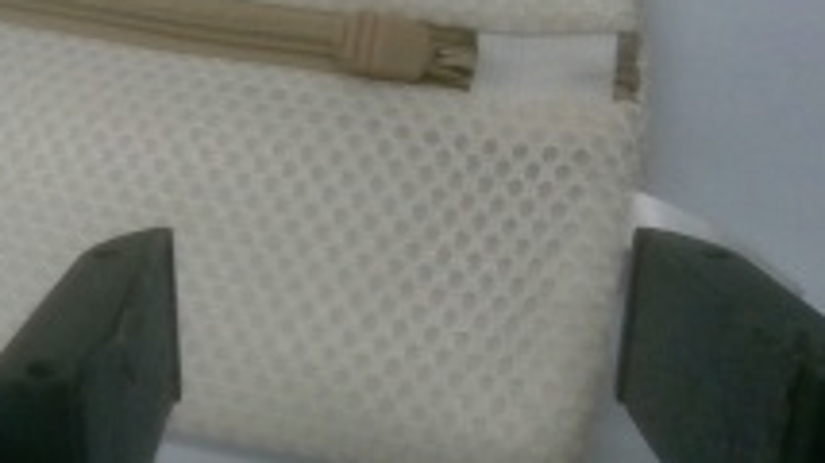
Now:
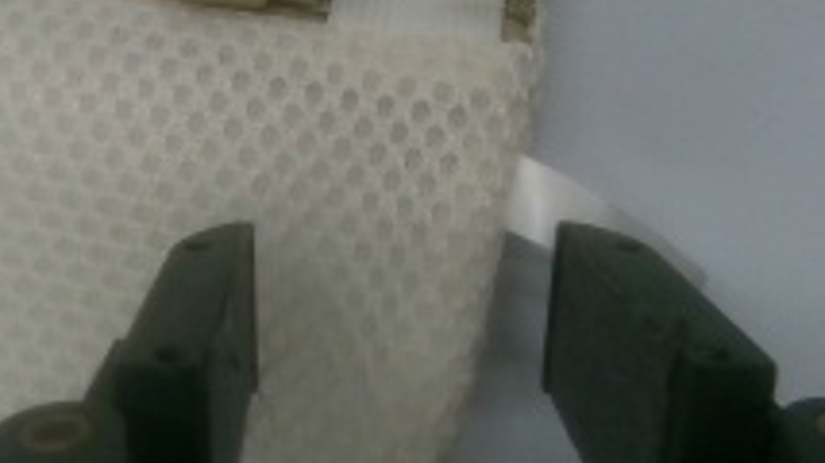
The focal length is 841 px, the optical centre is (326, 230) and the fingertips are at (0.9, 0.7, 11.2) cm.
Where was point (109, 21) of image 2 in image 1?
[298, 88]
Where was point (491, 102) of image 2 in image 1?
[608, 146]
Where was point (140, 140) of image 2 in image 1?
[320, 178]
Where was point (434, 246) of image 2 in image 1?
[566, 258]
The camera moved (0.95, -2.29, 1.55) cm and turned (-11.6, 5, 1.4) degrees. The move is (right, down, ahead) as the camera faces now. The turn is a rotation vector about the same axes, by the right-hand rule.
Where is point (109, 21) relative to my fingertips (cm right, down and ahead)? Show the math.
Same point in image 1: (298, 88)
Lens distortion: small
With the camera's turn undone = (298, 88) rotated by (11.6, -5, -1.4) degrees = (214, -96)
Shift in y = -96 - 21 = -117 px
Pixels from centre = -96 - 230 = -326 px
Depth = (focal length × move down - pixels from centre × move ahead) / shift = (841 × (-2.29) - (-326) × 1.55) / (-117) = (-1925.89 - (-505.3)) / (-117) = -1420.59 / (-117) = 12.1 cm
Right of the camera = (x - centre x) × depth / focal length = (109 - 326) × 12.1 / 841 = -3.1 cm
Down from the camera = (y - centre y) × depth / focal length = (21 - 230) × 12.1 / 841 = -3.0 cm
From the fingertips = (right, down, depth) - fingertips = (-3.1, -3.0, 12.1) - (0.9, 0.7, 11.2) = (-4.0, -3.7, 0.9) cm
Between the fingers? no
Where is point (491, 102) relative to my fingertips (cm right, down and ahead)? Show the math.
Same point in image 1: (608, 146)
Lens distortion: small
With the camera's turn undone = (608, 146) rotated by (11.6, -5, -1.4) degrees = (534, -34)
Shift in y = -34 - 102 = -136 px
Pixels from centre = -34 - 230 = -264 px
Depth = (focal length × move down - pixels from centre × move ahead) / shift = (841 × (-2.29) - (-264) × 1.55) / (-136) = (-1925.89 - (-409.2)) / (-136) = -1516.69 / (-136) = 11.2 cm
Right of the camera = (x - centre x) × depth / focal length = (491 - 326) × 11.2 / 841 = 2.2 cm
Down from the camera = (y - centre y) × depth / focal length = (102 - 230) × 11.2 / 841 = -1.7 cm
From the fingertips = (right, down, depth) - fingertips = (2.2, -1.7, 11.2) - (0.9, 0.7, 11.2) = (1.3, -2.4, 0.0) cm
Between the fingers? no
